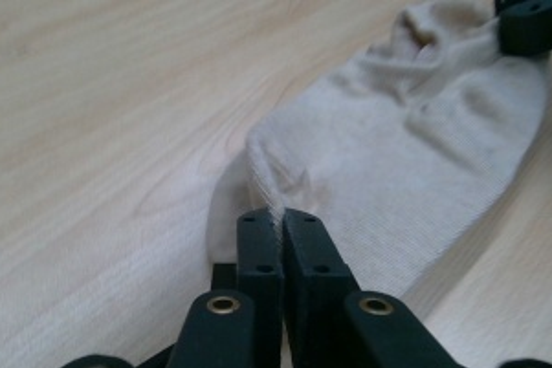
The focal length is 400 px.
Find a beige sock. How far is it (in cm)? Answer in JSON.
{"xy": [389, 152], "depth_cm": 14.6}
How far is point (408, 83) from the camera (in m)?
0.17
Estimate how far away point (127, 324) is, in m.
0.13
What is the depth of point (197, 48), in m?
0.21
